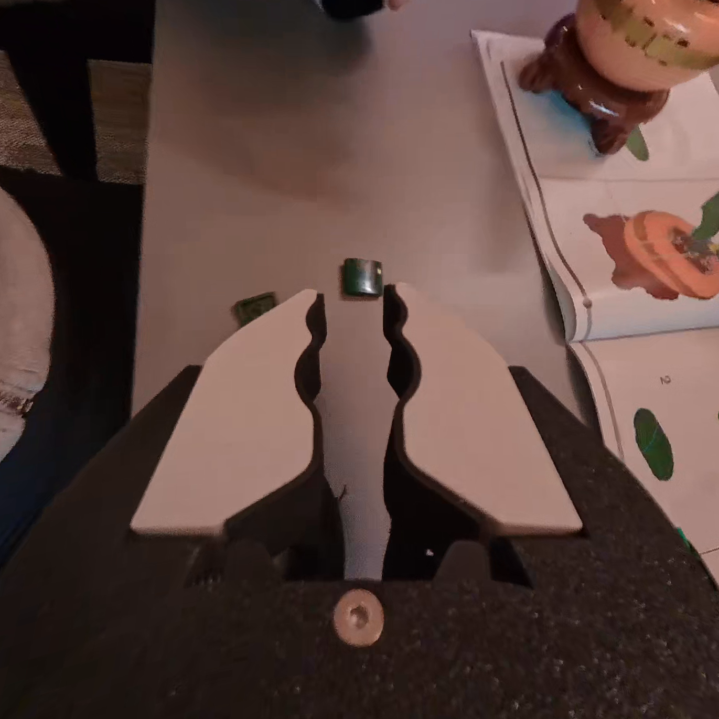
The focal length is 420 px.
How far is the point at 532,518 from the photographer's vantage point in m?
0.066

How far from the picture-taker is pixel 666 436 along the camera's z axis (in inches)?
7.75

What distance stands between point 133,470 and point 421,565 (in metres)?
0.121

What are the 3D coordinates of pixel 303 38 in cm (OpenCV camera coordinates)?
(-3.0, -17.1, 21.2)

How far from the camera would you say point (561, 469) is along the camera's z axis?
7.3cm

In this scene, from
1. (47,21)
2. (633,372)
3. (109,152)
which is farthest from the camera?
(109,152)

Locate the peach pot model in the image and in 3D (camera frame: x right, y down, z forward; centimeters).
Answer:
(658, 13), at (13.0, -15.1, 17.1)

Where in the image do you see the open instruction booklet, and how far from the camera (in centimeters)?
[707, 367], 20.9 centimeters

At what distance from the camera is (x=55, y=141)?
36.5 centimetres

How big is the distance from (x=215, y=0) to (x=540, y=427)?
0.259 m

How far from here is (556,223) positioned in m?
0.215

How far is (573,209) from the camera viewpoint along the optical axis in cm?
22.0

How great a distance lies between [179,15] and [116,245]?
15.5 cm

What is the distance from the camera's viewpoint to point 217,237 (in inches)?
6.90

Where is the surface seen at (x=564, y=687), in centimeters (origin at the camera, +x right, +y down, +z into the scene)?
(2.1, 3.4, 4.7)

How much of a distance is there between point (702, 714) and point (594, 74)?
0.266 m

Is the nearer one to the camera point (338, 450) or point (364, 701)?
point (364, 701)

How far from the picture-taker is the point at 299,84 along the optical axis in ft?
0.669

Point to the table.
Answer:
[272, 160]

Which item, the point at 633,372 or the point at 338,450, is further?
the point at 633,372
